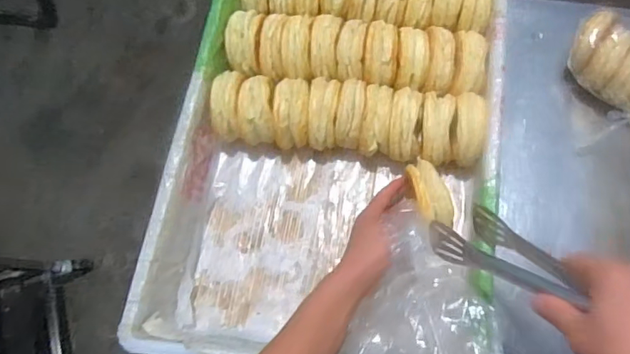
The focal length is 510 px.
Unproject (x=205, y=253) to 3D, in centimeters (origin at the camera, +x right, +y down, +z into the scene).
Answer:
(-14.6, 10.4, 76.3)

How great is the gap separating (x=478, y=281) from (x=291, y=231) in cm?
29.3

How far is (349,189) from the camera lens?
2.450 ft

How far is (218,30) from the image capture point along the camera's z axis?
29.03 inches

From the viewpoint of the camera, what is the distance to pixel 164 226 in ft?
2.228

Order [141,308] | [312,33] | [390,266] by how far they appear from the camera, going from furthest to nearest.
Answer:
1. [312,33]
2. [141,308]
3. [390,266]

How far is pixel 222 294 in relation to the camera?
2.451 feet

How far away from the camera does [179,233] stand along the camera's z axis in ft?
2.308

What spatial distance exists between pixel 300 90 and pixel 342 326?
0.319 meters

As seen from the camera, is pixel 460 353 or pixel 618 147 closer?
pixel 460 353

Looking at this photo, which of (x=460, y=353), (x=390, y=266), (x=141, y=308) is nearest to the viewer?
(x=460, y=353)

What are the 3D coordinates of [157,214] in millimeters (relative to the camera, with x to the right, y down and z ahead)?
(-188, 43, 677)

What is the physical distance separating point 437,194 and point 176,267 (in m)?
0.343

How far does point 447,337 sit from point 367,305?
3.89 inches

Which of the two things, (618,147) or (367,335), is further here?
(618,147)

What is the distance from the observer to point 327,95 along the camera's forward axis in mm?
703

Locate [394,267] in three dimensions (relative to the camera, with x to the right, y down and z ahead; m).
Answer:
(0.090, 0.100, 0.577)

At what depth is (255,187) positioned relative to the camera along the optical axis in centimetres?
78.1

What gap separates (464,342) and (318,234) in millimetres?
283

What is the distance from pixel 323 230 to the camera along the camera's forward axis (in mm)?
748

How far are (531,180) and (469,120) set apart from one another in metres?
0.151

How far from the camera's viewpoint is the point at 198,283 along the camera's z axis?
0.748 m

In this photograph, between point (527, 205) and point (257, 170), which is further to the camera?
point (257, 170)
